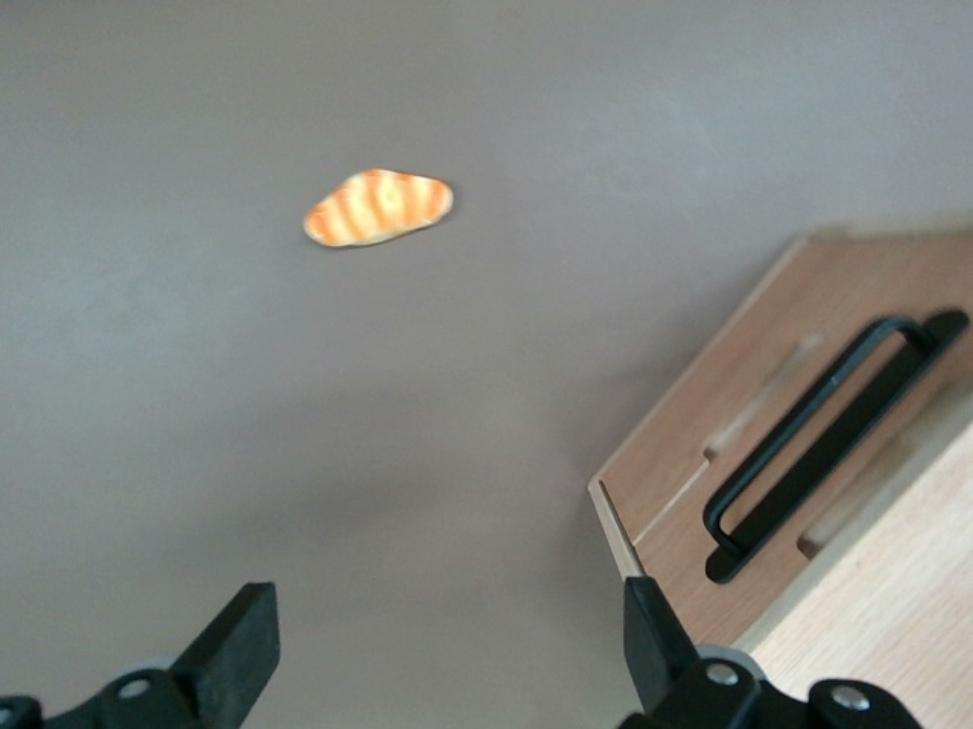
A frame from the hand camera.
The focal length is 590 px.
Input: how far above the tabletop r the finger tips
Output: 43.3 centimetres
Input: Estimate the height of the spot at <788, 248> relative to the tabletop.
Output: 0.0 centimetres
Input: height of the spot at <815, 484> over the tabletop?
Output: 26.9 centimetres
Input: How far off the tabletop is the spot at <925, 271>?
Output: 20.0 centimetres
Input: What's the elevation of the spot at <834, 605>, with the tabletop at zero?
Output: 32.0 centimetres
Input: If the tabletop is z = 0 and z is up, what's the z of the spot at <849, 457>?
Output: 27.1 centimetres
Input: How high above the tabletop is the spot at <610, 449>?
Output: 0.0 centimetres
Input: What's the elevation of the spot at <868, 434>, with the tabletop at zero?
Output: 26.8 centimetres
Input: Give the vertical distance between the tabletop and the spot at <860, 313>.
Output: 17.7 centimetres
